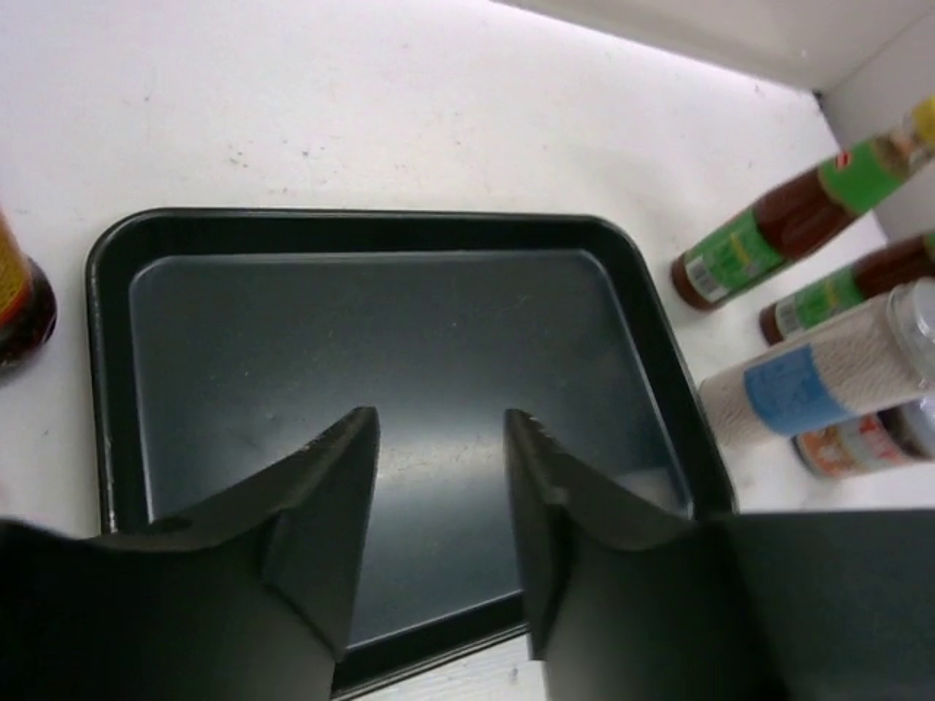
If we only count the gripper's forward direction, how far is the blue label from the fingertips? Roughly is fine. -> 5 inches
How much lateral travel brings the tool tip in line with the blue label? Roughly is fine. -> 8 inches to the right
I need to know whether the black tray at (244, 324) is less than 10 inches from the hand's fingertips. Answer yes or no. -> Yes
